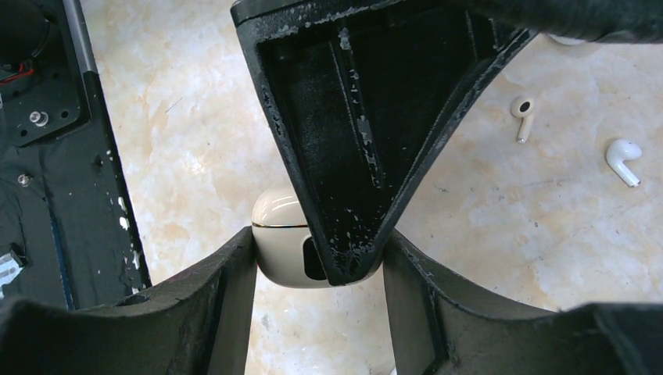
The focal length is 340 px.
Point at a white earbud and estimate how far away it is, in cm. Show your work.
Location: (625, 151)
Endpoints: (622, 180), (624, 140)
Span in the image = √((624 - 622)² + (180 - 140)²) = 40 px
Physical span ≈ 2.6 cm
Depth = focal length × physical span / span in the image = 340 × 2.6 / 40 = 22.1 cm
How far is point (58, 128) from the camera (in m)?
0.285
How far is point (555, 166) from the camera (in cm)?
23.1
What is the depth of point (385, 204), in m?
0.102
